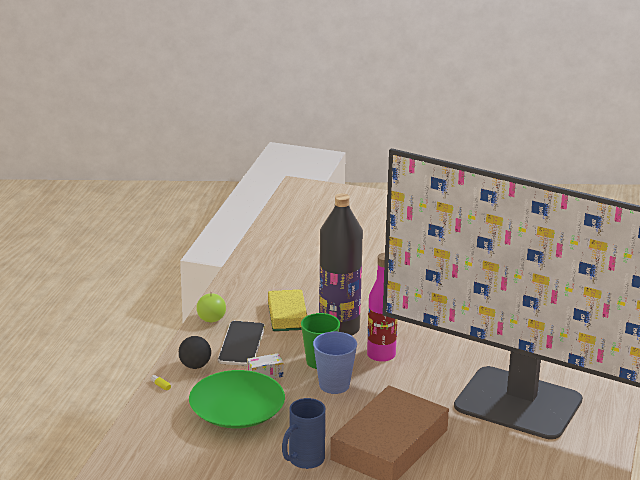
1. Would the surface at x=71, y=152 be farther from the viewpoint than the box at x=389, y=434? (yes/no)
yes
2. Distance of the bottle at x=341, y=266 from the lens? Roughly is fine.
10 ft
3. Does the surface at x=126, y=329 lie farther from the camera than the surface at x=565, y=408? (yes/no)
yes
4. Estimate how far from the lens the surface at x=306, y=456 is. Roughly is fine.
9 ft
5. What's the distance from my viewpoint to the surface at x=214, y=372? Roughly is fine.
10 ft
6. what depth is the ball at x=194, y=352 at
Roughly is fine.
10 ft
